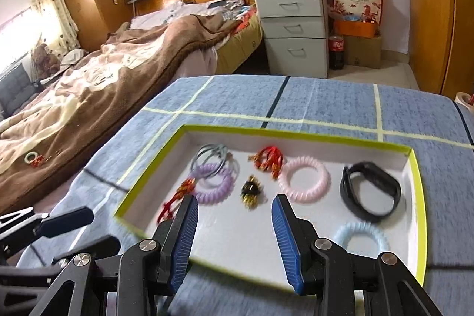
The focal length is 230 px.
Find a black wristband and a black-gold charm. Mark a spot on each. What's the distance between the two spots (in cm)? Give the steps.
Black wristband: pixel (371, 172), depth ~ 19.1 cm
Black-gold charm: pixel (252, 189), depth ~ 21.6 cm
Gap in the image plane ~ 11.7 cm
Depth gap = 21.6 - 19.1 = 2.5 cm
Total distance = sqrt(gap in the image plane**2 + depth gap**2) = sqrt(11.7**2 + 2.5**2) = 12.0 cm
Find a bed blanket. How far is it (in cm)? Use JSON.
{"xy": [67, 123], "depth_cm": 57.8}
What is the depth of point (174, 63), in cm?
74.8
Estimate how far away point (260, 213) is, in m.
0.208
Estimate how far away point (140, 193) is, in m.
0.234
